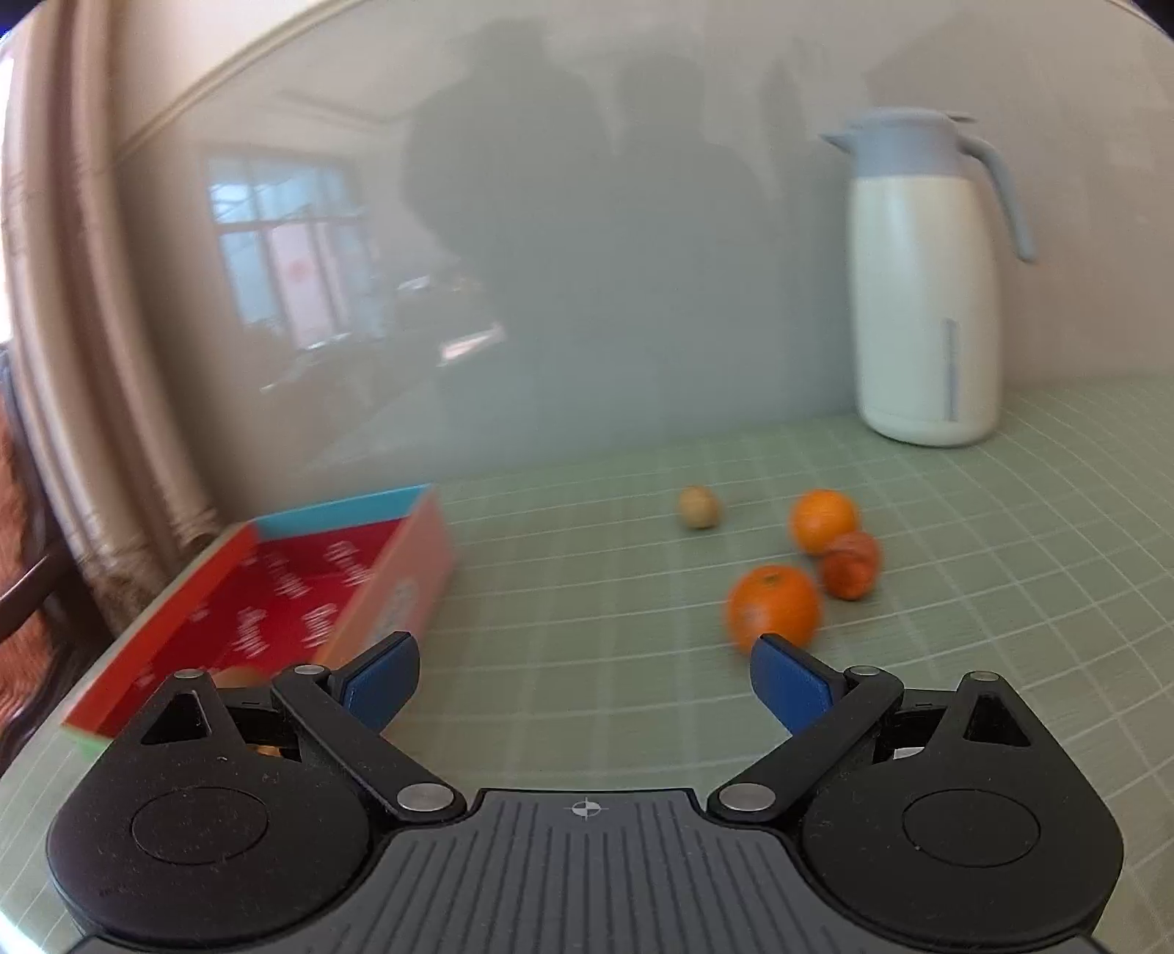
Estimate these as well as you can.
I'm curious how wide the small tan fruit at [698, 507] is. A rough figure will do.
0.03 meters
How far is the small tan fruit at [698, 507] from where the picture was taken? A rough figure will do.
0.33 meters
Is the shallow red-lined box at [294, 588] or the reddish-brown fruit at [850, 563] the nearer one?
The reddish-brown fruit
